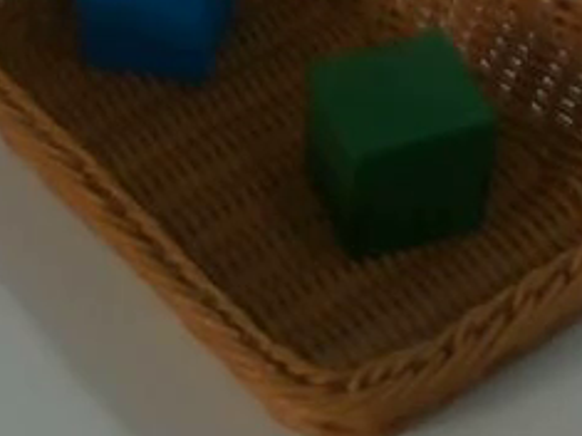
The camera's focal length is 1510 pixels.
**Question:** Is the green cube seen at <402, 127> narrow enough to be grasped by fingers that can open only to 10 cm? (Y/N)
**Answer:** Y

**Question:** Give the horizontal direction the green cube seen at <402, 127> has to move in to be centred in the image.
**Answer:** left

